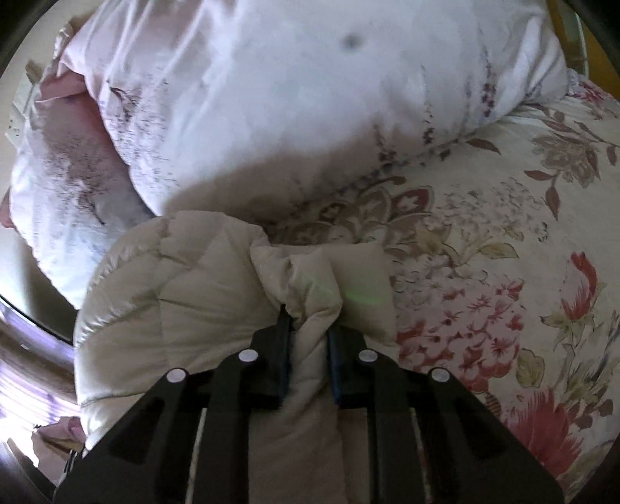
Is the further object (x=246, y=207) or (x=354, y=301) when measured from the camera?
(x=246, y=207)

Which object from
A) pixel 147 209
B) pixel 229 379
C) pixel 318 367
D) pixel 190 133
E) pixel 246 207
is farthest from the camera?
pixel 147 209

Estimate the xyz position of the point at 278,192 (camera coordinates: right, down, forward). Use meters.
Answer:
(-0.023, -0.046, 0.178)

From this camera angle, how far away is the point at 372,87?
0.113m

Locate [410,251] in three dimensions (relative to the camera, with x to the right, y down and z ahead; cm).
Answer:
(6.9, 0.0, 15.1)

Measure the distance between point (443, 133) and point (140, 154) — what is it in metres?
0.253

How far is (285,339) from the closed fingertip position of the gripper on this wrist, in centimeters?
3.8

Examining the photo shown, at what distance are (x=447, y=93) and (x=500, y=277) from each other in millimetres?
123

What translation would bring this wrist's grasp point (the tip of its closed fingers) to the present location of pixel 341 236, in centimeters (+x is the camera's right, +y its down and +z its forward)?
(2.5, -4.9, 6.0)

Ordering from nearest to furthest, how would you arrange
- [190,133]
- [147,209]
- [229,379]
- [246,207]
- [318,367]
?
1. [229,379]
2. [318,367]
3. [190,133]
4. [246,207]
5. [147,209]

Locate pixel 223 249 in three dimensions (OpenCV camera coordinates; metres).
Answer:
(-0.050, -0.002, 0.132)

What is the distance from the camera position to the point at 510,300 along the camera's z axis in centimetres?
9.8

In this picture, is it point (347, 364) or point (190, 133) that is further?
point (190, 133)

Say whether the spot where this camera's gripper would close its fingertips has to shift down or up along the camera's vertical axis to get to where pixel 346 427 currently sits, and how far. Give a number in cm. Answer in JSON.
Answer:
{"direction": "down", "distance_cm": 4.1}

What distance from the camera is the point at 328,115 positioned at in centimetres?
12.8

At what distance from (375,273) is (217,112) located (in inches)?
5.54

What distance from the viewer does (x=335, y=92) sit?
11.7 cm

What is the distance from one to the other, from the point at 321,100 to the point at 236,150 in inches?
2.56

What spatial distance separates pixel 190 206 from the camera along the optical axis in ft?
0.600

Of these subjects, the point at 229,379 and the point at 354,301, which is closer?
the point at 229,379

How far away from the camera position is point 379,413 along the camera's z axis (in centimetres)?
5.2

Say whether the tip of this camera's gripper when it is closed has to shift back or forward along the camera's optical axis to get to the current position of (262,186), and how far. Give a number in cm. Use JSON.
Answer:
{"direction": "forward", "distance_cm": 4.1}

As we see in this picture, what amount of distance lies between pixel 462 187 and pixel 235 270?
171 millimetres

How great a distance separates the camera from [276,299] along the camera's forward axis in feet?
0.392

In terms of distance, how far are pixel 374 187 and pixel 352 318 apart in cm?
12.7

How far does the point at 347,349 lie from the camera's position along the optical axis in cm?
8.7

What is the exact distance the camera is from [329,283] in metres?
0.113
